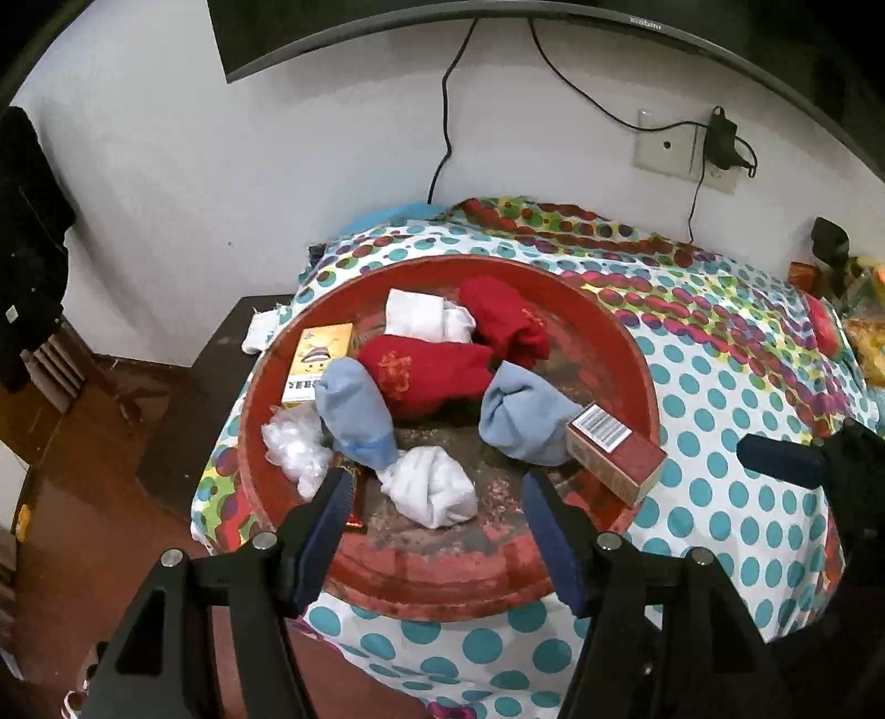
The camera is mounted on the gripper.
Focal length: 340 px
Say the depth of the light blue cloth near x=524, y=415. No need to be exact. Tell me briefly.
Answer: Somewhere near 0.19m.
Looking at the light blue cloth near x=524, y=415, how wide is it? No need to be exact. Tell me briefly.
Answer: Just about 0.06m.
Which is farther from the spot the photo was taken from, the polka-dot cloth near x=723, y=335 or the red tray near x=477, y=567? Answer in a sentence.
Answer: The polka-dot cloth is the more distant one.
